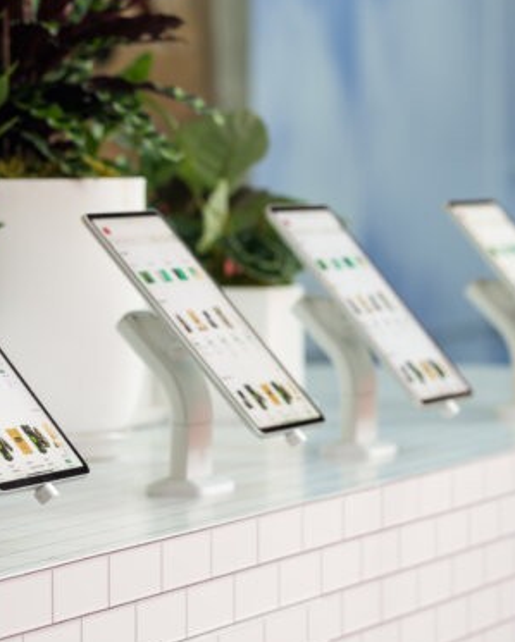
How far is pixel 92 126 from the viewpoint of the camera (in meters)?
2.74

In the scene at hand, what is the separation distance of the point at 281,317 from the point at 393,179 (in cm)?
428

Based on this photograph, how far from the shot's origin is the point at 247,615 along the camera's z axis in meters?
2.05

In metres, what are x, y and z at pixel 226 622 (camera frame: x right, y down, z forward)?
(-0.03, 0.30, 2.02)

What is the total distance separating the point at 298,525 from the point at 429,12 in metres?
5.51

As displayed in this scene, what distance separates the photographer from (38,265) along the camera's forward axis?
2634 millimetres

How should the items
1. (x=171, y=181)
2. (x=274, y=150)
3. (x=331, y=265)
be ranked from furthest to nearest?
(x=274, y=150)
(x=171, y=181)
(x=331, y=265)

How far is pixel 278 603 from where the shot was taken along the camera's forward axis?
2095mm

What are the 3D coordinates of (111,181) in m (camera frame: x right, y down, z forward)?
(-0.19, -0.18, 2.69)

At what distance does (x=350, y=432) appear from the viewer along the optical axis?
257 cm

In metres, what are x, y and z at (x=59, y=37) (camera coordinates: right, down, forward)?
(-0.26, -0.37, 2.67)

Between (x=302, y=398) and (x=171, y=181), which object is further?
(x=171, y=181)

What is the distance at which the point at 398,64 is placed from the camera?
7272 millimetres

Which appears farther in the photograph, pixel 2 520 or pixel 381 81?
pixel 381 81

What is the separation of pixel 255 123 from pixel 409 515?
876 mm

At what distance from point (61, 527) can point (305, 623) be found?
0.29m

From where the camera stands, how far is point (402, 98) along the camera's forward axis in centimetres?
732

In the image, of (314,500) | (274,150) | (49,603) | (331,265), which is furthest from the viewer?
(274,150)

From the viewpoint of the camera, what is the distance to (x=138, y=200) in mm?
2747

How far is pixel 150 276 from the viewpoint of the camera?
88.2 inches

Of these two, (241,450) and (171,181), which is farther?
(171,181)

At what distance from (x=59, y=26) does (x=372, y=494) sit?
0.80 metres

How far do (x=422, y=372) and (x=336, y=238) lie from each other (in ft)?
0.68
